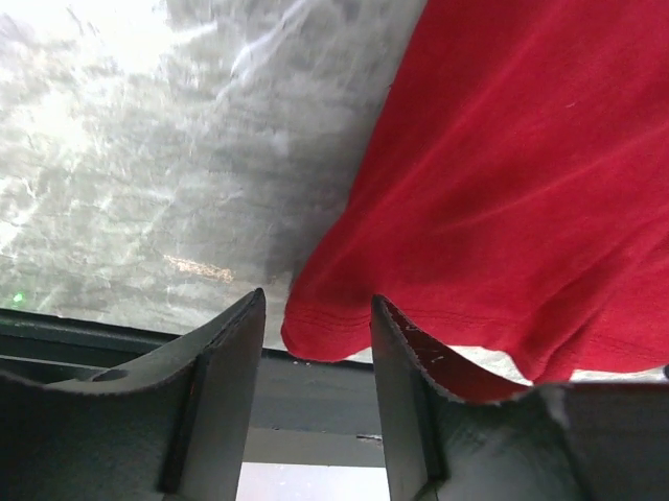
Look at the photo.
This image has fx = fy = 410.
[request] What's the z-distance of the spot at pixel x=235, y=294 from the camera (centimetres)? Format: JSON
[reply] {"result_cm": 16.4}
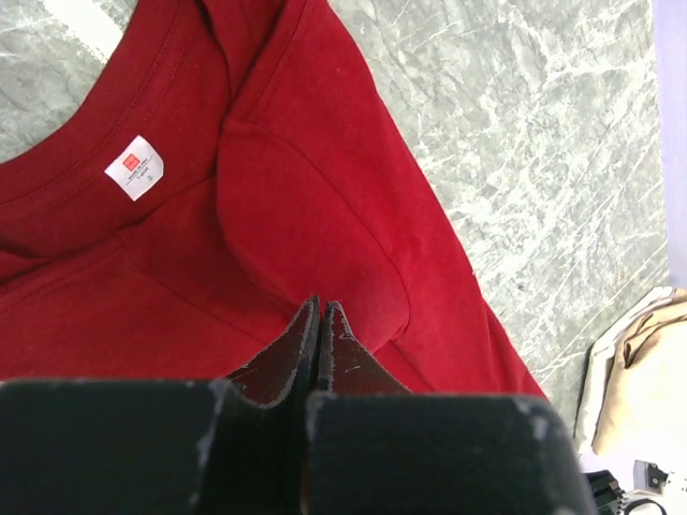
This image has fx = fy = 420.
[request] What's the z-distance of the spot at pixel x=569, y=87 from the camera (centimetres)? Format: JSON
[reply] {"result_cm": 39.5}
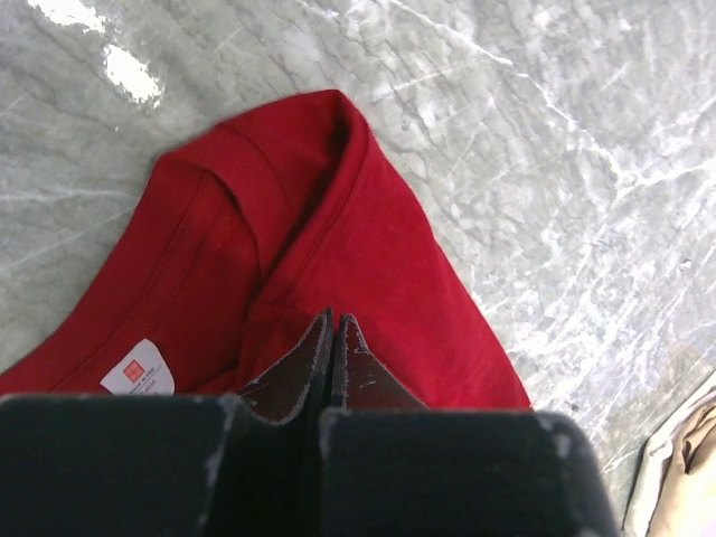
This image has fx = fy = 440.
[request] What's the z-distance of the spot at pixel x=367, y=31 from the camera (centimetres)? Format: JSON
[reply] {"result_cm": 18.1}
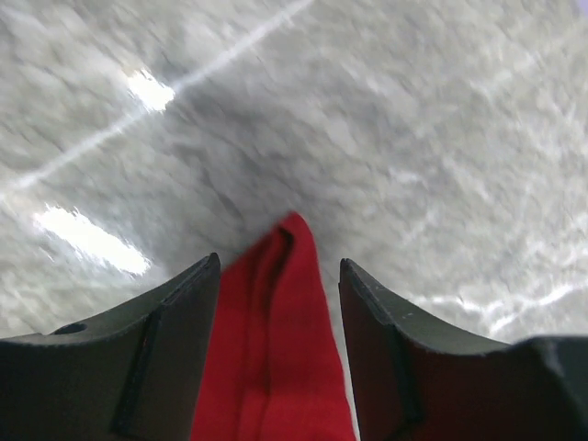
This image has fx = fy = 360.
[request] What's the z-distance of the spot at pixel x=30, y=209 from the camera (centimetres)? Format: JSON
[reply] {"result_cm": 14.8}
